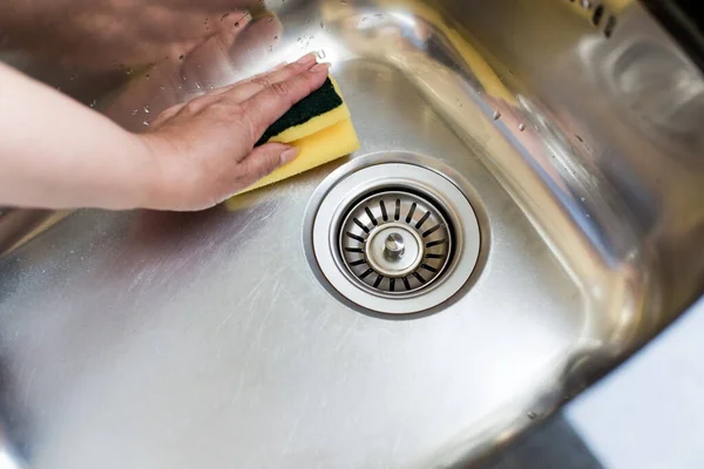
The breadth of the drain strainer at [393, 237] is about 11.3 centimeters.
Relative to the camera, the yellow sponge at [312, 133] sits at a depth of 67.6 centimeters.
